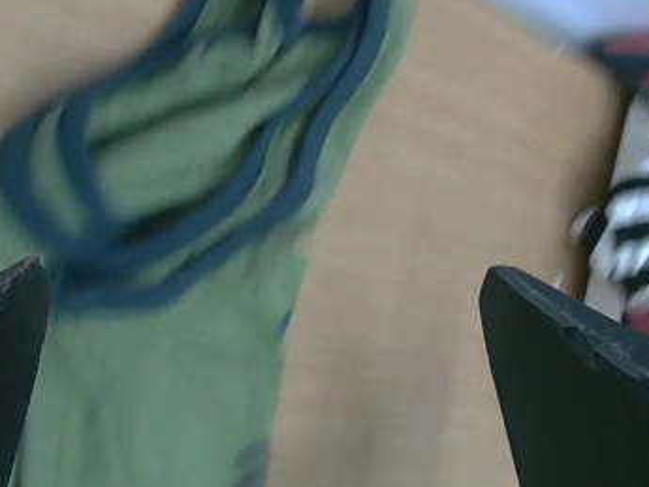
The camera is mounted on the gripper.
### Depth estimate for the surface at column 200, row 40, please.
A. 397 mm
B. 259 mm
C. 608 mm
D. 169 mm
A

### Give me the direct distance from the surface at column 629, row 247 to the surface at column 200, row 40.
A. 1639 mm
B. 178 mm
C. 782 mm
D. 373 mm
D

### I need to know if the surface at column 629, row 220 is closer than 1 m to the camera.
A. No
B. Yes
B

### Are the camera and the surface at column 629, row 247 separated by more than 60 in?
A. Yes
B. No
B

